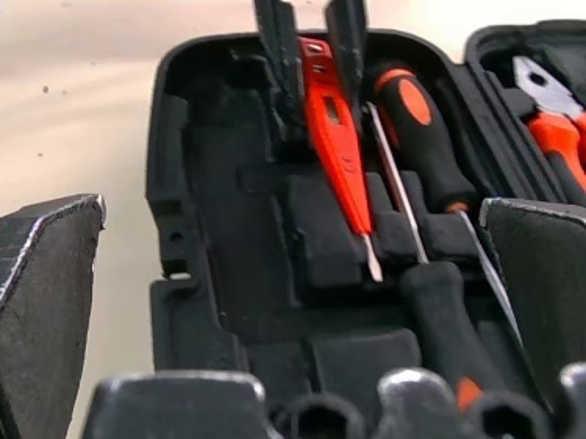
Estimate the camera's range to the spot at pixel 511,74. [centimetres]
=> 31.0 centimetres
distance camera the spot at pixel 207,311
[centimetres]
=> 20.0 centimetres
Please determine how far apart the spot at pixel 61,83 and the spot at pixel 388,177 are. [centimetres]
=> 17.0 centimetres
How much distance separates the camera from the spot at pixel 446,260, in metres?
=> 0.228 metres
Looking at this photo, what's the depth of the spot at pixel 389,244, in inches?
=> 8.9 inches
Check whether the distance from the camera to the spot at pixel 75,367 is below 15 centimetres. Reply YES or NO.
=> YES
